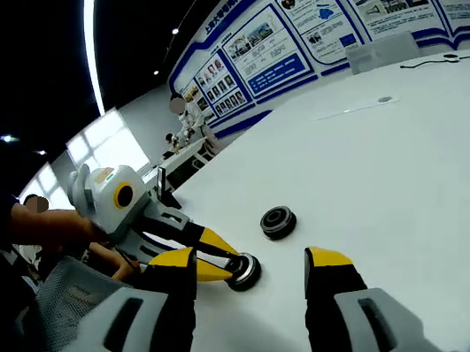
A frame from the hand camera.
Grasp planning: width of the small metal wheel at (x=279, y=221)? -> Approximately 4.1 cm
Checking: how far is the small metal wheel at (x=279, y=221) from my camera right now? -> Approximately 20.9 cm
